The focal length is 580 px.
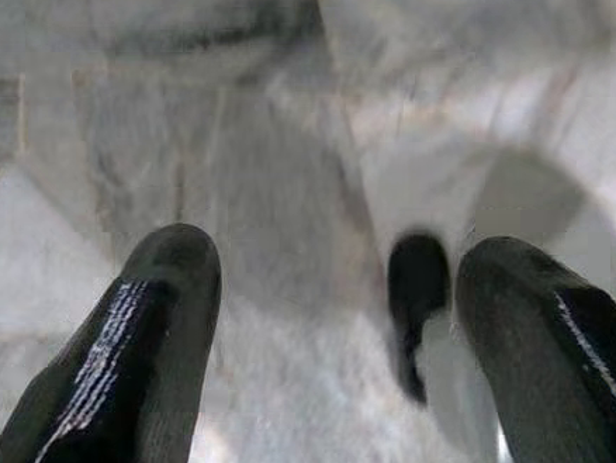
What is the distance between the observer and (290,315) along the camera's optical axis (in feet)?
2.179

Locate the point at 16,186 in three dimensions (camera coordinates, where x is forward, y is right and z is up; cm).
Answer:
(67.1, -34.3, 5.3)

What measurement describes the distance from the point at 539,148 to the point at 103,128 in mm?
512

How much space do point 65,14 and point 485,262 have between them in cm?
70.8

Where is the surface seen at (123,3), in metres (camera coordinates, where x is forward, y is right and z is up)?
(0.671, -0.220, 0.272)

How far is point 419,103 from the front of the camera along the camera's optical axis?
670 millimetres

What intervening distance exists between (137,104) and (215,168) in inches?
4.74

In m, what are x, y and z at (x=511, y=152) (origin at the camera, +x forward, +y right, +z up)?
(0.671, 0.238, 0.092)

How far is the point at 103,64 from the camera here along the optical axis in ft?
2.199

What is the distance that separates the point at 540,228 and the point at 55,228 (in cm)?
56.6

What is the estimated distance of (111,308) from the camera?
0.232 feet

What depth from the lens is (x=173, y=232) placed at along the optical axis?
0.321 feet

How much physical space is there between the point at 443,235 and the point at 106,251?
0.392 m

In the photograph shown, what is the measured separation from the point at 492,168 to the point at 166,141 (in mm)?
382

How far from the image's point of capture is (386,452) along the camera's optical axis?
2.180ft

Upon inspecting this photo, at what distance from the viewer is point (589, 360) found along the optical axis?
6.6 cm

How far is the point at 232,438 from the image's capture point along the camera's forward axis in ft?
2.182

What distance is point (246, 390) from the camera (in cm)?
66.4
